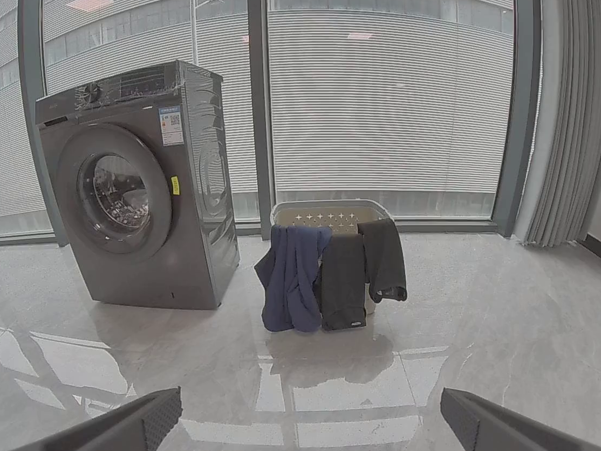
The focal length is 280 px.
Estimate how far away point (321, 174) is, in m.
1.555
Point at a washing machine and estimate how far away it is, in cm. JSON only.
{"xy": [136, 152], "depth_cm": 72.3}
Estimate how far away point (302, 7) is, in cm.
114.4
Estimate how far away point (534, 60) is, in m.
1.058
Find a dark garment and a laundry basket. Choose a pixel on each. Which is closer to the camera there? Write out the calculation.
Dark garment: pixel (384, 255), depth: about 78.6 cm
Laundry basket: pixel (341, 215), depth: about 103.6 cm
Compare the depths: 78.6 < 103.6
Answer: dark garment
